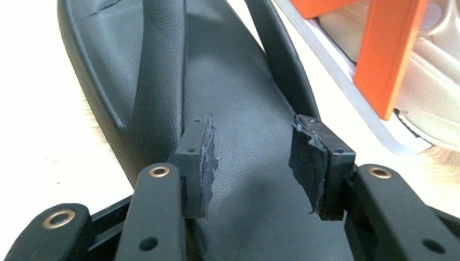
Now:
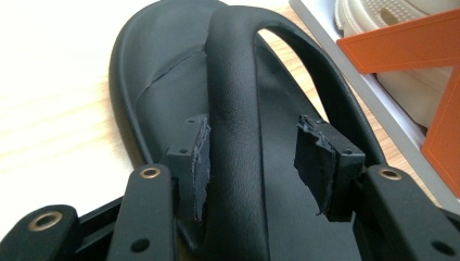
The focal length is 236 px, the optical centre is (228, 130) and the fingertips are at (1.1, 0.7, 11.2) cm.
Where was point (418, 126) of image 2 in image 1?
[353, 63]
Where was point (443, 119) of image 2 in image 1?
[366, 49]
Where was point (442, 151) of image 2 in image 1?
[368, 78]
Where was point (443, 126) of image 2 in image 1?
[367, 56]
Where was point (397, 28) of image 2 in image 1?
out of view
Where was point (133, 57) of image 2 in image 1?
out of view
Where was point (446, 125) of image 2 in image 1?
[369, 52]
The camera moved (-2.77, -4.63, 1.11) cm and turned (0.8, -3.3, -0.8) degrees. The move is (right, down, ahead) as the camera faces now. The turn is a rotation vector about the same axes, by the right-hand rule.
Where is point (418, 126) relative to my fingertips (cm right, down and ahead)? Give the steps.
Same point in image 1: (353, 63)
Lens distortion: small
Without the rotation = (353, 63) rotated by (-0.8, 3.3, 0.8) degrees = (371, 66)
Disparity in y = 66 − 126 = -60 px
Pixels from centre = 66 − 130 = -64 px
Depth = (focal length × move down − pixels from centre × move ahead) ÷ disparity = (236 × (-4.63) − (-64) × 1.11) ÷ (-60) = (-1092.68 − (-71.04)) ÷ (-60) = -1021.64 ÷ (-60) = 17.0 cm
Right of the camera = (x − centre x) × depth ÷ focal length = (418 − 228) × 17.0 ÷ 236 = 13.7 cm
Down from the camera = (y − centre y) × depth ÷ focal length = (126 − 130) × 17.0 ÷ 236 = -0.3 cm
From the fingertips = (right, down, depth) − fingertips = (13.7, -0.3, 17.0) − (1.1, 0.7, 11.2) = (12.6, -1.0, 5.8) cm
Would closing now pinch that exact spot? no
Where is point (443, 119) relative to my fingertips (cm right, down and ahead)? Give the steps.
Same point in image 1: (366, 49)
Lens distortion: small
Without the rotation = (366, 49) rotated by (-0.8, 3.3, 0.8) degrees = (385, 52)
Disparity in y = 52 − 119 = -67 px
Pixels from centre = 52 − 130 = -78 px
Depth = (focal length × move down − pixels from centre × move ahead) ÷ disparity = (236 × (-4.63) − (-78) × 1.11) ÷ (-67) = (-1092.68 − (-86.58)) ÷ (-67) = -1006.1 ÷ (-67) = 15.0 cm
Right of the camera = (x − centre x) × depth ÷ focal length = (443 − 228) × 15.0 ÷ 236 = 13.7 cm
Down from the camera = (y − centre y) × depth ÷ focal length = (119 − 130) × 15.0 ÷ 236 = -0.7 cm
From the fingertips = (right, down, depth) − fingertips = (13.7, -0.7, 15.0) − (1.1, 0.7, 11.2) = (12.6, -1.4, 3.8) cm
Would closing now pinch that exact spot? no
